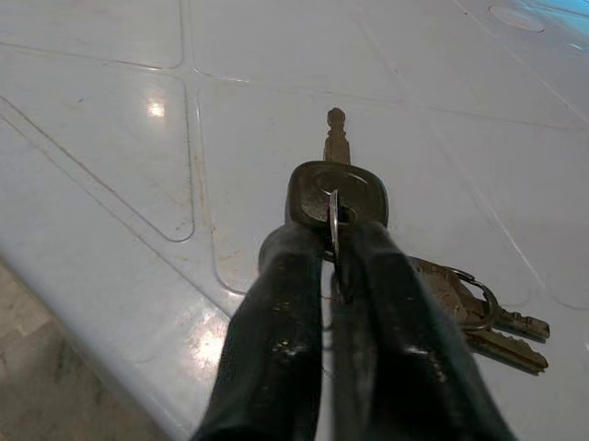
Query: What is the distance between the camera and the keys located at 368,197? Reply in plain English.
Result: The keys located at 368,197 sits 12.6 centimeters from the camera.
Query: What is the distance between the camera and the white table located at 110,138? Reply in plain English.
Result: The white table located at 110,138 sits 13.0 centimeters from the camera.
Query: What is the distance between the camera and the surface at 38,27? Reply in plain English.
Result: The surface at 38,27 sits 16.6 centimeters from the camera.
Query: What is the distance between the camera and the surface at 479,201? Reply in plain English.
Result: The surface at 479,201 sits 15.1 centimeters from the camera.
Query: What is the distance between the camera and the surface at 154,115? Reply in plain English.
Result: The surface at 154,115 sits 14.3 centimeters from the camera.
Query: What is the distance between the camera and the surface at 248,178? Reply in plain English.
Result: The surface at 248,178 sits 12.9 centimeters from the camera.
